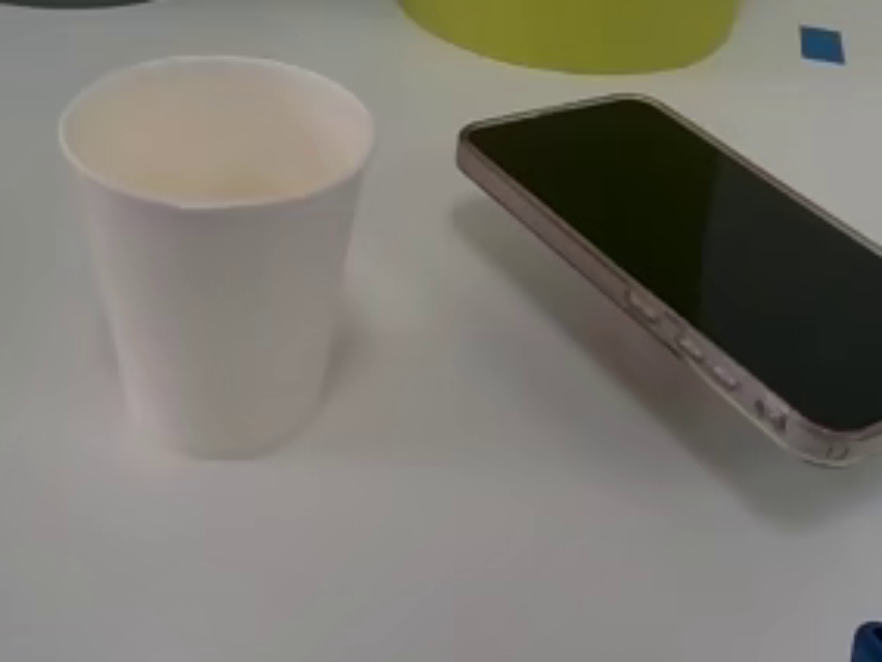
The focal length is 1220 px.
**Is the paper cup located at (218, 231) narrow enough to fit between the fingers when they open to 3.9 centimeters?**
no

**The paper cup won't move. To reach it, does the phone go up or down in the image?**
up

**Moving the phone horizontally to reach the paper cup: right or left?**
left

